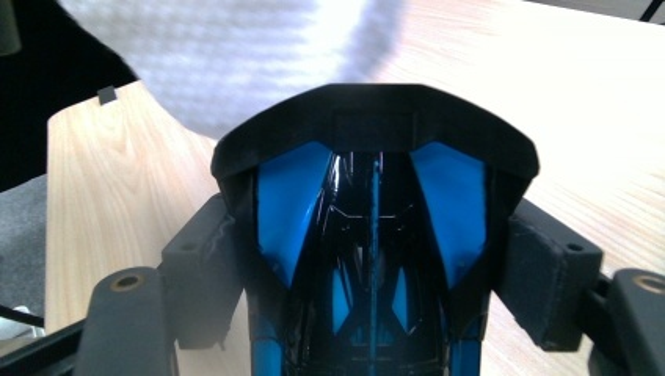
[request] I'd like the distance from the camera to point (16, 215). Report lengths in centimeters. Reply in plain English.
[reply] The range from the camera to point (16, 215) is 138.2 cm.
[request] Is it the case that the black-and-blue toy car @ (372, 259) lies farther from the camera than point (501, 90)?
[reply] nope
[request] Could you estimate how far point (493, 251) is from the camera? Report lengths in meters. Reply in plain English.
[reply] Point (493, 251) sits 0.079 m from the camera.
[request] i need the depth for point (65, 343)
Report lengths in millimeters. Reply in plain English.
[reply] The range from the camera to point (65, 343) is 61 mm.
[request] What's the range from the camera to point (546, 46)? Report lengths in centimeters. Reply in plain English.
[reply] The range from the camera to point (546, 46) is 36.2 cm.
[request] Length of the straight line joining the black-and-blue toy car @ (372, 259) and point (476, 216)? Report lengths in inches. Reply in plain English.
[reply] Taking depth into account, the black-and-blue toy car @ (372, 259) and point (476, 216) are 1.0 in apart.
